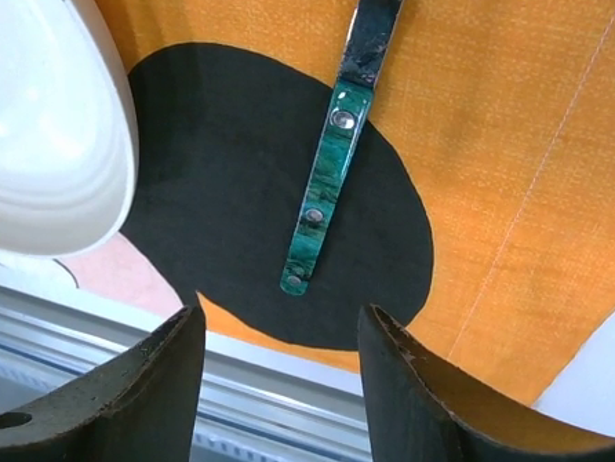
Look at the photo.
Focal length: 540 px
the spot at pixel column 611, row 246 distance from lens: 18 centimeters.
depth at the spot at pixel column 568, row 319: 21 centimeters.
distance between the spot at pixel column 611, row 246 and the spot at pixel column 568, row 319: 4 centimeters.
